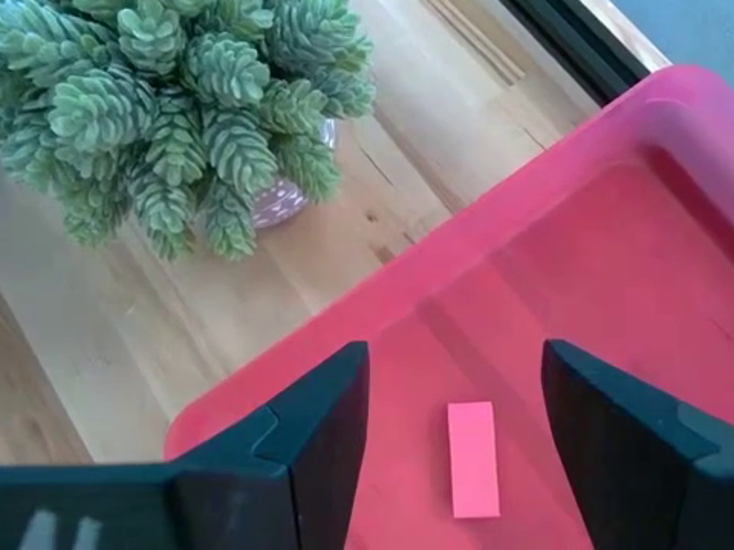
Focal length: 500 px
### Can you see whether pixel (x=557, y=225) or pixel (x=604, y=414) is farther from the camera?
pixel (x=557, y=225)

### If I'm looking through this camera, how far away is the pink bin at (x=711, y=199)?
22.4 cm

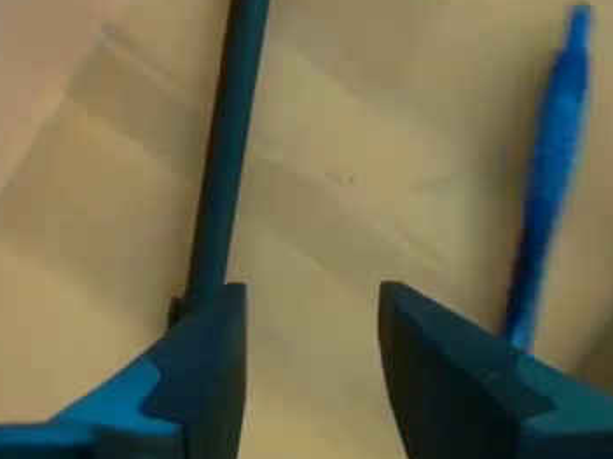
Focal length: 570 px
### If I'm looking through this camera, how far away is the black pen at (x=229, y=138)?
15.1 cm

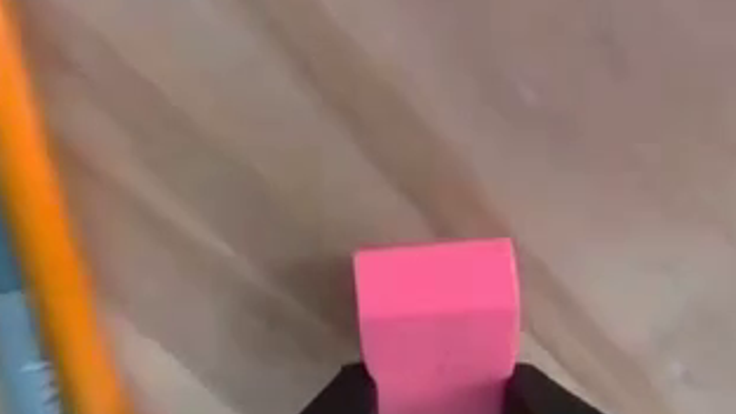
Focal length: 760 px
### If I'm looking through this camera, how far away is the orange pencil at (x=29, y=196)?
10.0 cm

